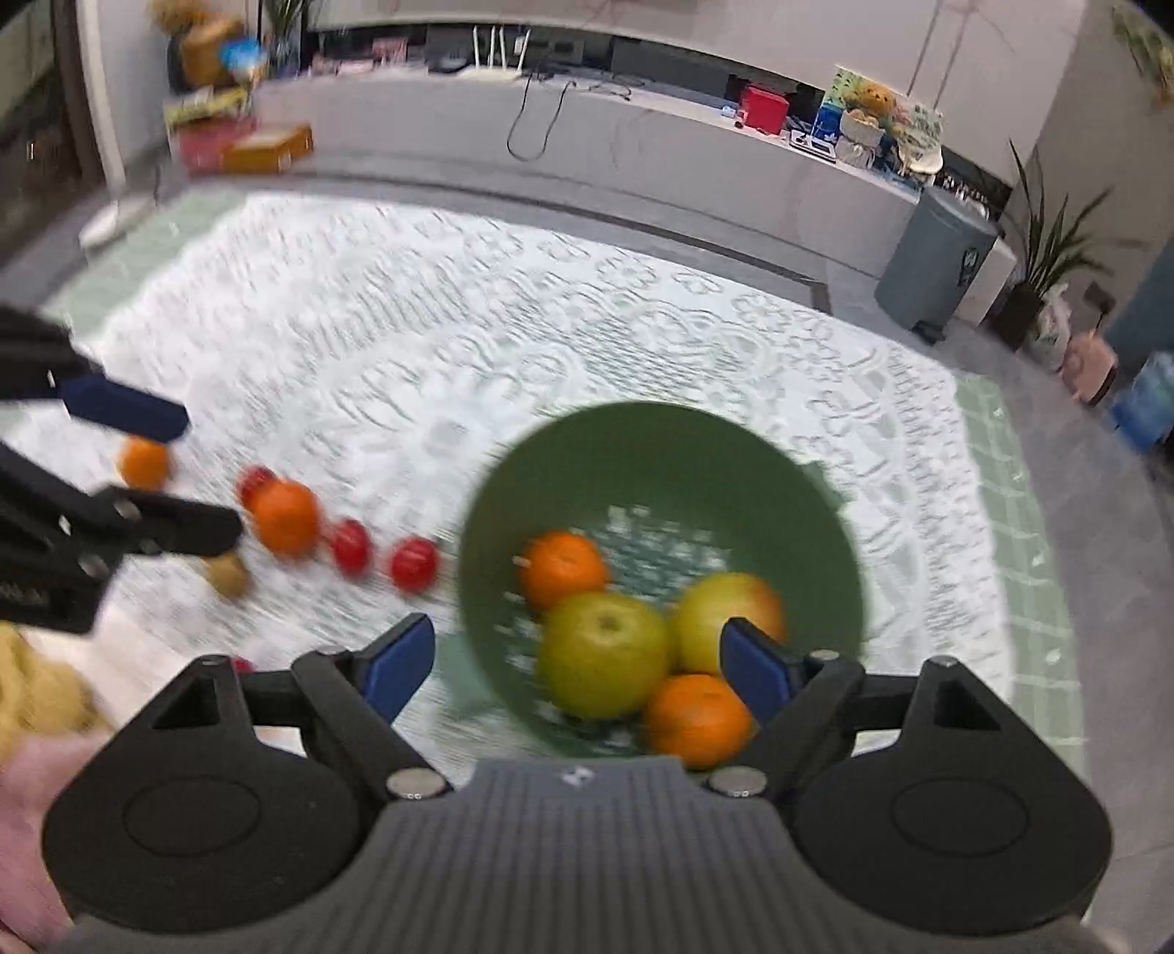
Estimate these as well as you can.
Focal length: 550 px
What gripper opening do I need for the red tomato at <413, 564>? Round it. ~3 cm
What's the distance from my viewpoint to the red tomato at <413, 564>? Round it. ~29 cm
